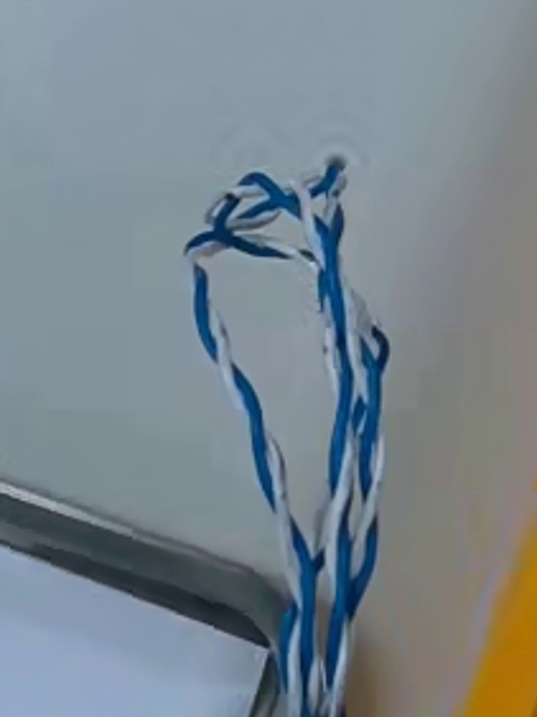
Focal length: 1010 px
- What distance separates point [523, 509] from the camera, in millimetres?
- 304 mm.
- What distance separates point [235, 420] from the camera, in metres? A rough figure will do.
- 0.32 m.
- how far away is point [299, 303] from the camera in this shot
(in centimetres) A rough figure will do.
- 32 cm.
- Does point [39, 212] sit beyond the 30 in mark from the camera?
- No.
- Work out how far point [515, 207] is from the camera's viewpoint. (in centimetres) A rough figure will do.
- 31 cm.
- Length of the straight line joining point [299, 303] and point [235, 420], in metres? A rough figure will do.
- 0.04 m.
